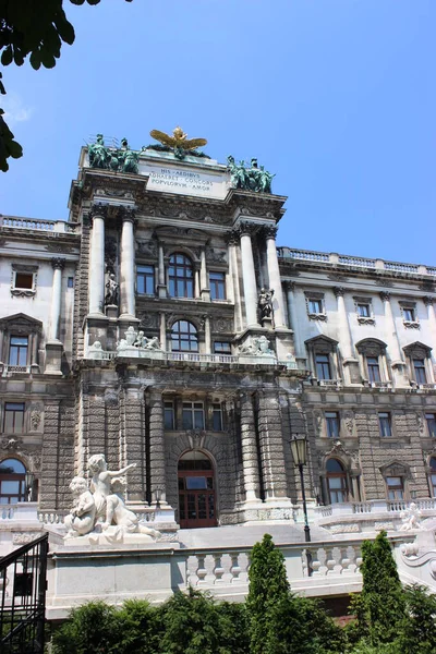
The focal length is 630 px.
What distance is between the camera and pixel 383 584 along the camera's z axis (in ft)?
39.8

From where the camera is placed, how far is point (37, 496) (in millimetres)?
34219

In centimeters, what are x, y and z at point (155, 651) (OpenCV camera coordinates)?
(-103, 532, 1040)

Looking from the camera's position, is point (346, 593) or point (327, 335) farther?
point (327, 335)

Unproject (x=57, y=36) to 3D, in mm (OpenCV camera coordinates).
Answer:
(-1620, -2927, 6391)

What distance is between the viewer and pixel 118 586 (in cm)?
1255

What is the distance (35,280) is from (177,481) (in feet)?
49.2

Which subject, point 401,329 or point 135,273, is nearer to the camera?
point 135,273

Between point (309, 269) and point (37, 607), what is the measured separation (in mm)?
39995

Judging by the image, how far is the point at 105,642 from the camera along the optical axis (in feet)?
34.0

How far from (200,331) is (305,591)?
2769cm

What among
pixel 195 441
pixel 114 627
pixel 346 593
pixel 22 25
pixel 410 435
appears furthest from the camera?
pixel 410 435

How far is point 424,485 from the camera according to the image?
42781 mm

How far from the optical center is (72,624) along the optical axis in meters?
10.5

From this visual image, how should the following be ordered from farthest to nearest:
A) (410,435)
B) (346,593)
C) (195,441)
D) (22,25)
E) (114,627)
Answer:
1. (410,435)
2. (195,441)
3. (346,593)
4. (114,627)
5. (22,25)

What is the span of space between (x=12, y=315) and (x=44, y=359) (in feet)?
10.7

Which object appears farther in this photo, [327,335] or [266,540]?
[327,335]

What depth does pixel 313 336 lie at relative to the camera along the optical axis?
45.0 metres

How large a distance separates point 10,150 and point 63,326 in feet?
106

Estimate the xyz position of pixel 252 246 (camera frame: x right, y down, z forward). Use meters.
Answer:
(2.33, -5.43, 43.00)

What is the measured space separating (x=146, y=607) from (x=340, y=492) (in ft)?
105

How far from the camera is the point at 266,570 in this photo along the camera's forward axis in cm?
1131

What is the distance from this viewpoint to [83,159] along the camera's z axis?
140 ft
